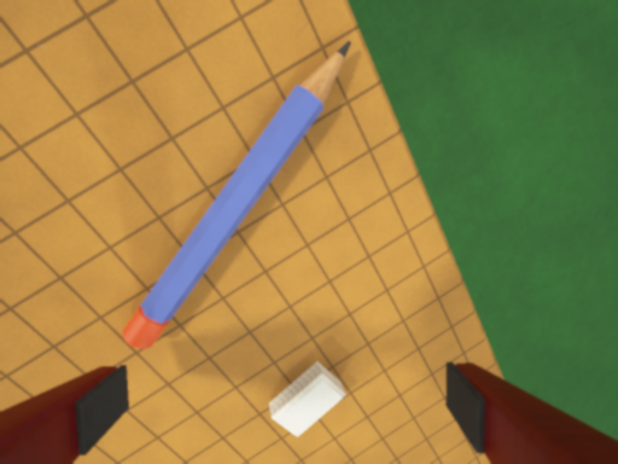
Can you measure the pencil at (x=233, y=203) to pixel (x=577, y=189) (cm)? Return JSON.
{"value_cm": 148.9}
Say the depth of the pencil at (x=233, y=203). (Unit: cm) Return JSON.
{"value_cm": 10.7}
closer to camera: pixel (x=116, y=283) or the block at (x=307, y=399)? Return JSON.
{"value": "pixel (x=116, y=283)"}
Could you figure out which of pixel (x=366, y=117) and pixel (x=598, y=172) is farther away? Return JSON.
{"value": "pixel (x=598, y=172)"}
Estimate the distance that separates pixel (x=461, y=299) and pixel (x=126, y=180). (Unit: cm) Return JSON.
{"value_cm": 14.1}
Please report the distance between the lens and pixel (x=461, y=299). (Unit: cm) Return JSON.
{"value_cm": 15.5}
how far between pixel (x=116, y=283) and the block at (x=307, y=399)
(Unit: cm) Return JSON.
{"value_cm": 8.3}
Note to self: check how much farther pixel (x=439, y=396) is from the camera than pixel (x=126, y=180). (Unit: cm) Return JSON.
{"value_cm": 6.3}
